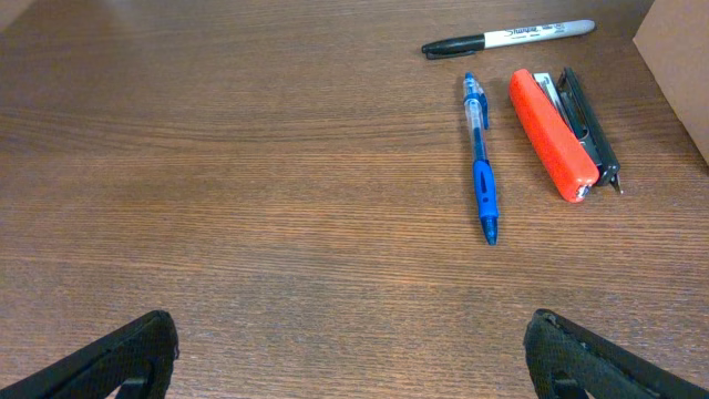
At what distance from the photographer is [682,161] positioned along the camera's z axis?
0.719ft

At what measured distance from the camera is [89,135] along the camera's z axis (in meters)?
0.32

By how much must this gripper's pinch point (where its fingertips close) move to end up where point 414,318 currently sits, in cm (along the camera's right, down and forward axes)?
(3.3, 3.0, 9.9)

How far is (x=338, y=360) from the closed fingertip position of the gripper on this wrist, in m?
0.11

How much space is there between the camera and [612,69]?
0.880ft

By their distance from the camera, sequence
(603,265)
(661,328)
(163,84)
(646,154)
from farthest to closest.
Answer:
(163,84) > (646,154) > (603,265) > (661,328)

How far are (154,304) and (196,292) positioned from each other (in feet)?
0.09

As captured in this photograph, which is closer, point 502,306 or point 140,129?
point 502,306

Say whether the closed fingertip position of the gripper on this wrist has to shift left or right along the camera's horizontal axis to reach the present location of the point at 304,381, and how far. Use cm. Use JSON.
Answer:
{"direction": "left", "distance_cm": 2.6}

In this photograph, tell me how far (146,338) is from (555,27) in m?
0.34

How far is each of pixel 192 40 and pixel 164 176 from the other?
18.4 cm

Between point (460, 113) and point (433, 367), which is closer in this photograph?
point (433, 367)

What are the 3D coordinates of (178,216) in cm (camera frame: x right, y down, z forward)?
(-12.7, 1.2, 25.6)

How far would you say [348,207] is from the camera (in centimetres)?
23.9

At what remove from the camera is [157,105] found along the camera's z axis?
1.080 ft

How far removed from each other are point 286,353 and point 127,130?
25.1 centimetres

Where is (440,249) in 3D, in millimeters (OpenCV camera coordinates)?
(50, 29, 213)

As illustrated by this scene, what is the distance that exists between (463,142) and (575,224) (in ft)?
0.29

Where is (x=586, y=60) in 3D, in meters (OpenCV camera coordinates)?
(0.180, -0.109, 0.277)

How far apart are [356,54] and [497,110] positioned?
0.14 m

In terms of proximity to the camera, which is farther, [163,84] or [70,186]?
[163,84]

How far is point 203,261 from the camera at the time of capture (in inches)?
9.20

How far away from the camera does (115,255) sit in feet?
0.81

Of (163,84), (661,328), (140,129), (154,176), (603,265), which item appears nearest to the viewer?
(661,328)

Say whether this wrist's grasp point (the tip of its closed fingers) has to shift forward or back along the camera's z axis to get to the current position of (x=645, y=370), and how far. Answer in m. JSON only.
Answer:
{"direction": "back", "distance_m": 0.033}

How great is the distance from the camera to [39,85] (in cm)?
37.9

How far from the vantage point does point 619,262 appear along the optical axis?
19.3 centimetres
